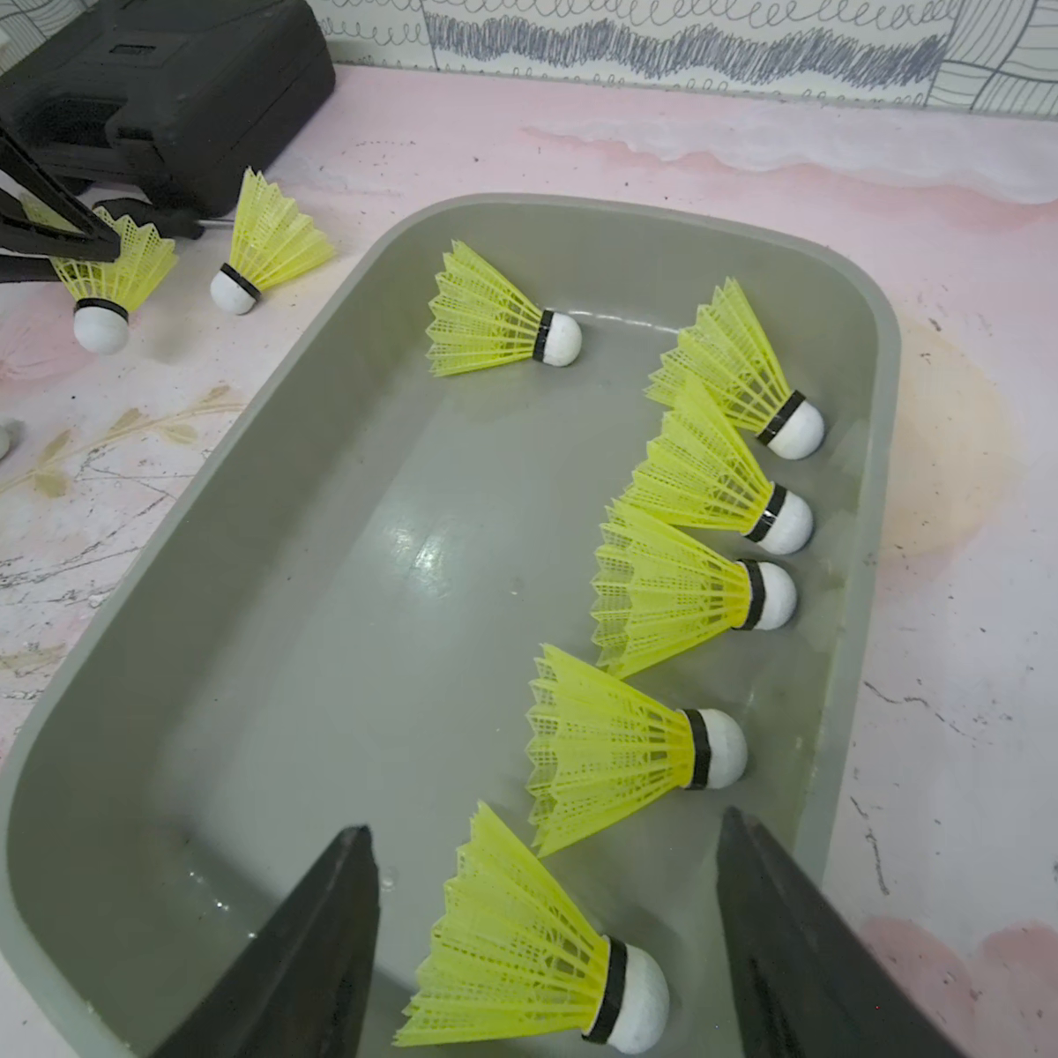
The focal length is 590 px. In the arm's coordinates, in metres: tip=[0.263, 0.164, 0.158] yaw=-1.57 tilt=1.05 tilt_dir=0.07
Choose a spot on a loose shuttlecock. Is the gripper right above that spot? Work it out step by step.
Loose shuttlecock: pixel (529, 961)
Spot straight below the gripper: (588, 898)
Gap right in the image ~ -0.016 m
Gap up in the image ~ -0.016 m
Image right, in the arm's axes = (cos(yaw), sin(yaw)) = (cos(-1.57), sin(-1.57)) = (0.001, -1.000)
Image up, in the arm's axes = (-sin(yaw), cos(yaw)) = (1.000, 0.001)
Move = gap right * image right + gap up * image up = -0.016 * (0.001, -1.000) + (-0.016) * (1.000, 0.001) = (-0.016, 0.016) m
New position = tip + move = (0.263, 0.164) + (-0.016, 0.016) = (0.247, 0.180) m
Distance to move = sqrt((-0.016)**2 + 0.016**2) = 0.023 m
Lined up (within 0.02 m)? 0.023 >= 0.02, so no
